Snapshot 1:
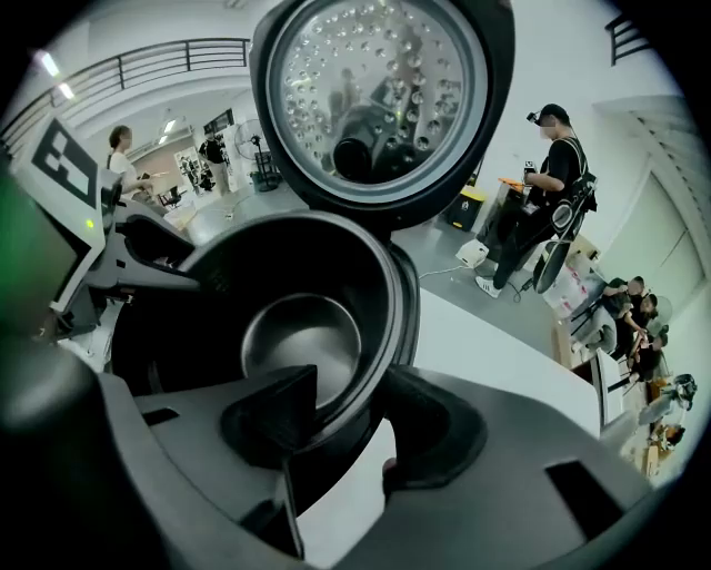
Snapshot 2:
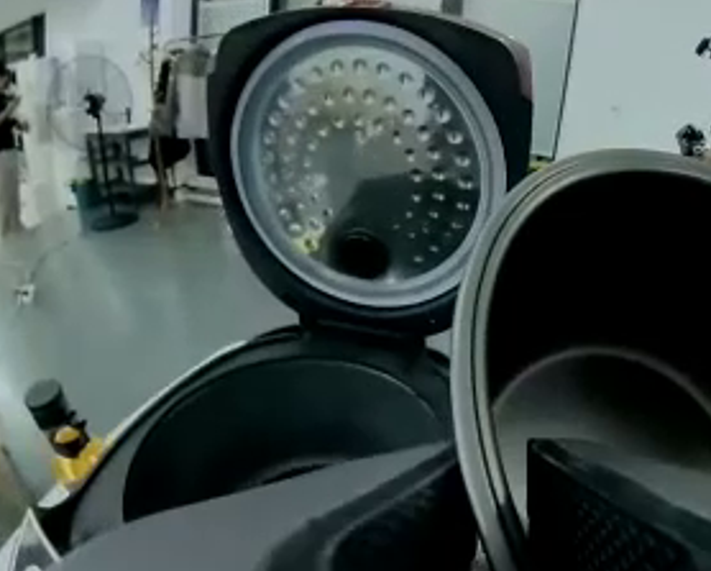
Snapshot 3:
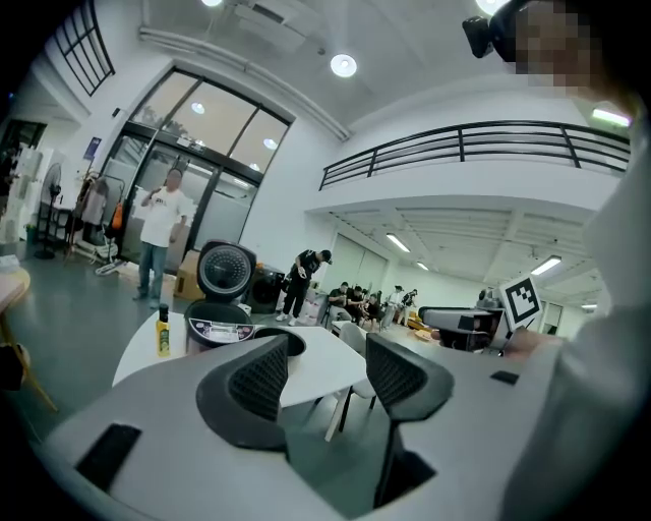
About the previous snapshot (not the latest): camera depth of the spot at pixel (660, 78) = 72 inches
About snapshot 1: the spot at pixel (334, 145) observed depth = 6 inches
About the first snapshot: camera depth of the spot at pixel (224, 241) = 6 inches
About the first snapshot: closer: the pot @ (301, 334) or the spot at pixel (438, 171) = the spot at pixel (438, 171)
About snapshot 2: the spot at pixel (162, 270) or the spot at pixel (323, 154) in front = the spot at pixel (323, 154)
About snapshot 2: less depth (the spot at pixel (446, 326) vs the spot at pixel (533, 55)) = the spot at pixel (446, 326)
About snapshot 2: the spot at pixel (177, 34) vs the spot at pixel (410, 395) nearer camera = the spot at pixel (410, 395)
